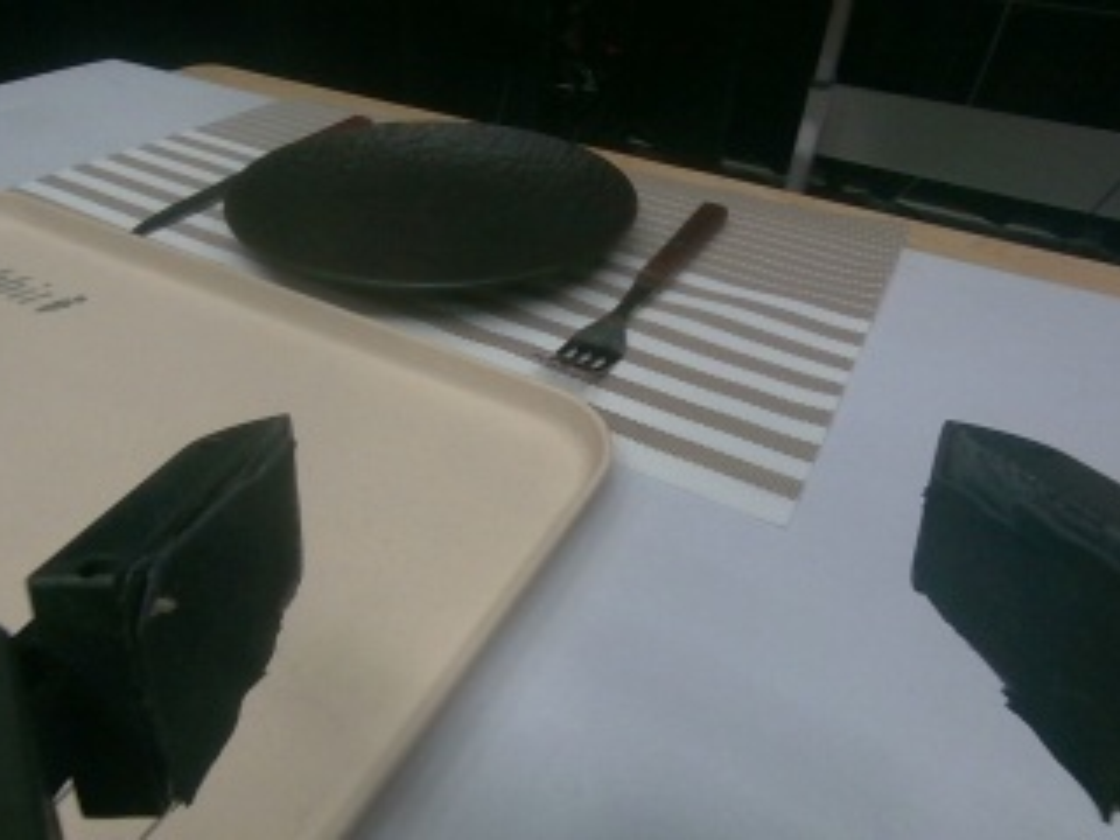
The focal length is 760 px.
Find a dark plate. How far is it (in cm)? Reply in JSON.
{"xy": [393, 204], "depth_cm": 41.0}
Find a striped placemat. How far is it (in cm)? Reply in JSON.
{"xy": [715, 400], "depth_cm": 29.8}
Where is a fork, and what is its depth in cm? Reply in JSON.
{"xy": [589, 351], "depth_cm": 32.0}
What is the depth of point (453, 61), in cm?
158.3
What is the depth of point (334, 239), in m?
0.373
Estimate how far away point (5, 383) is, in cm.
28.5
